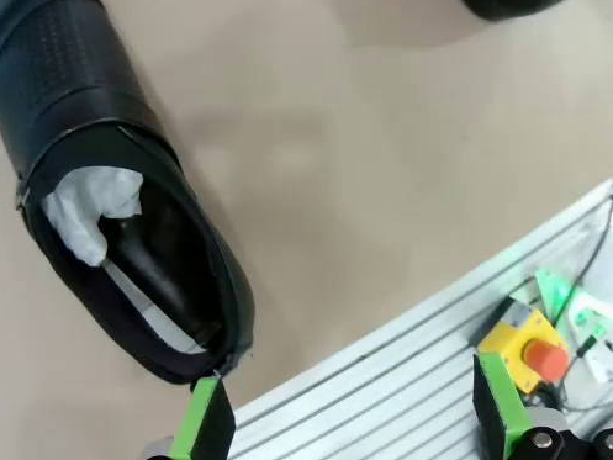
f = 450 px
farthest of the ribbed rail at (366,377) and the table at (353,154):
the ribbed rail
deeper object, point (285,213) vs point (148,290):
point (285,213)
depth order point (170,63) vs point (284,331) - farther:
point (284,331)
